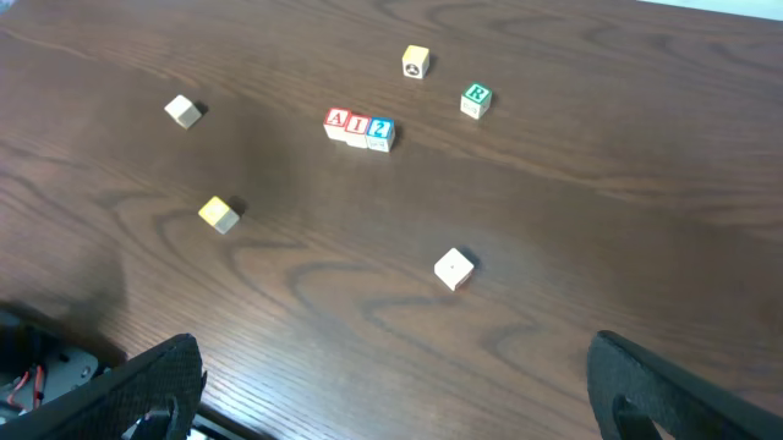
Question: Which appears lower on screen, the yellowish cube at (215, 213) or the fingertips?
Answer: the fingertips

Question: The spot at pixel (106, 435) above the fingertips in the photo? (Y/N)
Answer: N

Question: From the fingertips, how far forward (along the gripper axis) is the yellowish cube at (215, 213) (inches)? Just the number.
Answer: 14.6

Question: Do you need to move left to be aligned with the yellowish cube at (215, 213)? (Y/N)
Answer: Y

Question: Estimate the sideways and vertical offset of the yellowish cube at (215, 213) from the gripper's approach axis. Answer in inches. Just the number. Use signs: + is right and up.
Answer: -8.4, -4.9

